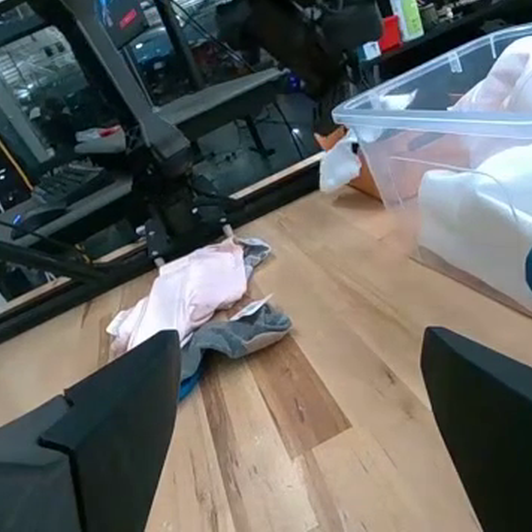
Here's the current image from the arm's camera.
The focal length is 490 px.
How much left-right adjustment before the fingers are lined up with the pink cloth seen at x=199, y=284?
[A] left 3 inches
[B] right 3 inches
A
Operator check: the grey sock seen at x=242, y=336 left or right of TCP?
[A] left
[B] right
A
